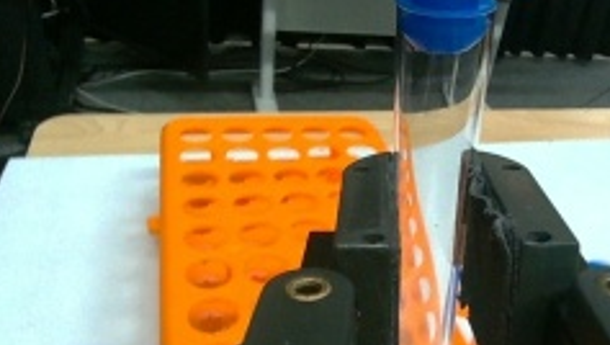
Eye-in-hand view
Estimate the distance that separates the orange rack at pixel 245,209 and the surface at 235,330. Around 7 centimeters
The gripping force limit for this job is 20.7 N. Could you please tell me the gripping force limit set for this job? 20.7 N
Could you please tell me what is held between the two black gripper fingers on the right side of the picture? It is a clear tube with a cap on top.
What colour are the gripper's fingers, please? The gripper's fingers are black.
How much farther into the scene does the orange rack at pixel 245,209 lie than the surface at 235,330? Around 6 centimeters
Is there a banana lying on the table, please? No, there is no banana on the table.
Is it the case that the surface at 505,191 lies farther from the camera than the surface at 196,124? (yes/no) No
